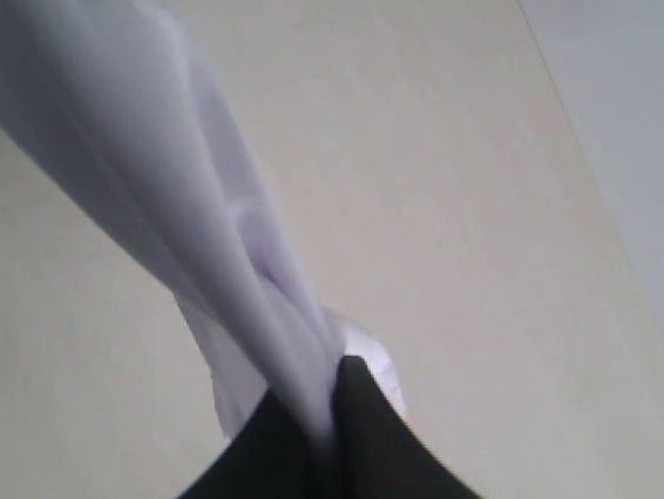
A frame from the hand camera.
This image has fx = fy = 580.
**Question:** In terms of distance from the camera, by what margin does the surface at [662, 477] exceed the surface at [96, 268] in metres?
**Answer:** 0.223 m

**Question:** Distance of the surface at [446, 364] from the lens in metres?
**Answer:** 0.491 m

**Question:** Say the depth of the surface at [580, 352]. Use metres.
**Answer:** 0.566 m

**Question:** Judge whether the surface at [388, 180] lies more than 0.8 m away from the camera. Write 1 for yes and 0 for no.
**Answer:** 0

